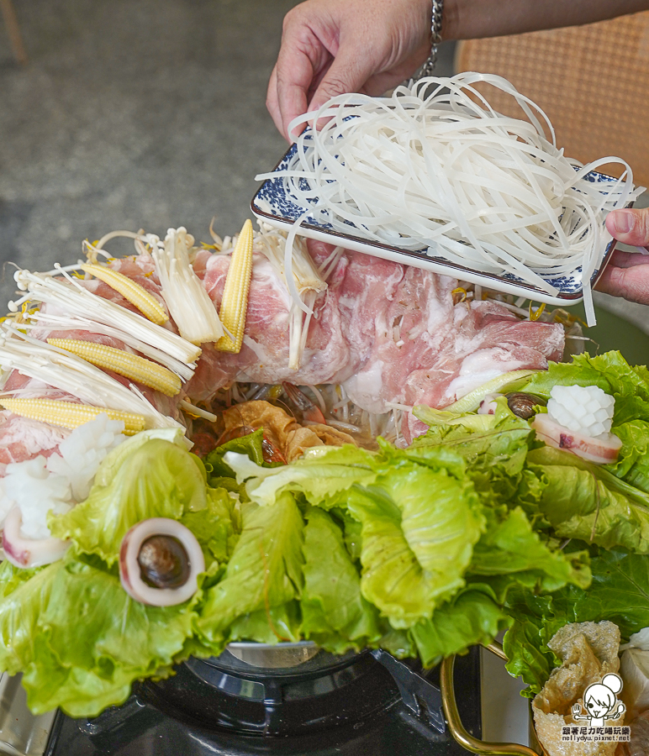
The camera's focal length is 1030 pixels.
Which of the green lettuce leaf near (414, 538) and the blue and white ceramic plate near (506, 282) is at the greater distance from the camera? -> The blue and white ceramic plate
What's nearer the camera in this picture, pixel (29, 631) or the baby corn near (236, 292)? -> Pixel (29, 631)
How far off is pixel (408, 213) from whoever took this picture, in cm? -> Roughly 60.9 centimeters
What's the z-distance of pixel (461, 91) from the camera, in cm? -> Roughly 65.1 centimeters
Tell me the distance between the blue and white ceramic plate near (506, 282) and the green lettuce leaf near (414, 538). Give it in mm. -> Roughly 180 millimeters
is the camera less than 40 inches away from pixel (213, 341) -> Yes
